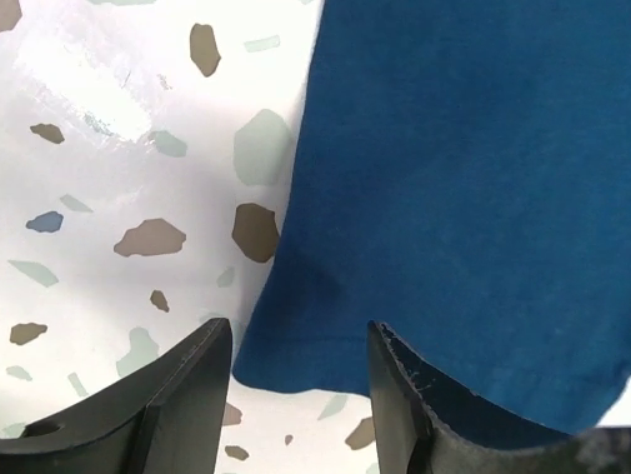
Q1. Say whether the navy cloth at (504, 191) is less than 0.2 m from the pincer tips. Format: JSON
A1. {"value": true}

